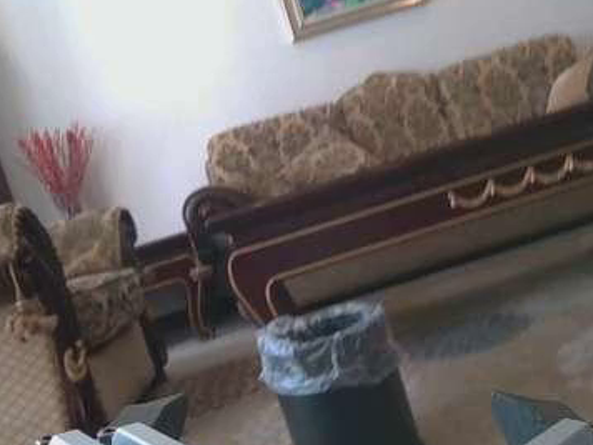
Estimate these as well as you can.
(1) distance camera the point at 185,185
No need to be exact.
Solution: 378 centimeters
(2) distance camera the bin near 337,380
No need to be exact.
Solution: 102 centimeters
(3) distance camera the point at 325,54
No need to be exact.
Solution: 381 centimeters
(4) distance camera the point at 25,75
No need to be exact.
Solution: 378 centimeters
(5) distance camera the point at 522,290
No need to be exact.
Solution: 209 centimeters
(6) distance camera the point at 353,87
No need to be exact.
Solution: 382 centimeters
